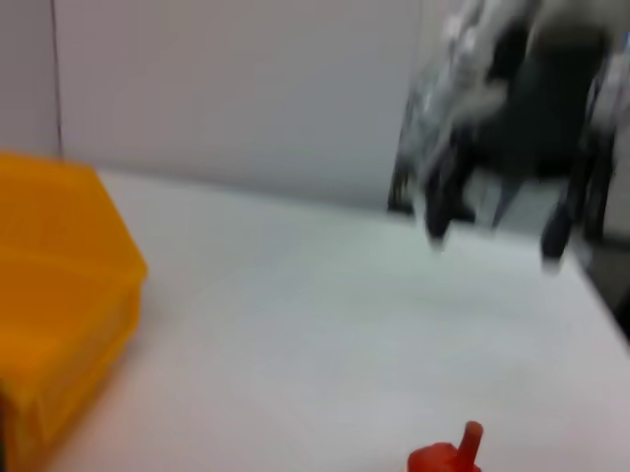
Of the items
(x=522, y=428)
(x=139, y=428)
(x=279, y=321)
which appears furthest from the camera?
(x=279, y=321)

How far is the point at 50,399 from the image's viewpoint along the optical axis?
30.6 centimetres

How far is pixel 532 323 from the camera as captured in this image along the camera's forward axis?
0.57m

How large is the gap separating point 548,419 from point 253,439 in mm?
218

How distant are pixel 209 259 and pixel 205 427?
0.782 feet

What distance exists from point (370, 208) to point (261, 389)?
374mm

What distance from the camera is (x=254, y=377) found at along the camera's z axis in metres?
0.43

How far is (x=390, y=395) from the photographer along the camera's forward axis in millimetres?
436

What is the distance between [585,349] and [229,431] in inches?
13.22

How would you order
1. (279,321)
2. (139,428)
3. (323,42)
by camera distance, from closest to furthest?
(139,428) < (279,321) < (323,42)

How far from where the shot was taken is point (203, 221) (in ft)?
2.22

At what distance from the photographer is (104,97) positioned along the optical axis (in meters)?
0.70

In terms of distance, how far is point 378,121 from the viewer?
70.8cm

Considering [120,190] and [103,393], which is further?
[120,190]

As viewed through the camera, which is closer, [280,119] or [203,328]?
[203,328]

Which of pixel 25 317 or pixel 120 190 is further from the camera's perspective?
pixel 120 190

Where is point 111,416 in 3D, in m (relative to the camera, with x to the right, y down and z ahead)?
(-0.122, 0.111, 0.376)

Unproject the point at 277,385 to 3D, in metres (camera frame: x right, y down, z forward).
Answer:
(-0.022, 0.105, 0.427)

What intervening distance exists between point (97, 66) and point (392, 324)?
1.467ft

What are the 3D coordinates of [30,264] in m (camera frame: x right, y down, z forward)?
(-0.182, 0.017, 0.396)

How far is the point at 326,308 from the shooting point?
53.6 cm

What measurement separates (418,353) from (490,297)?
14.8 cm

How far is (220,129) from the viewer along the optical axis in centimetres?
71.6
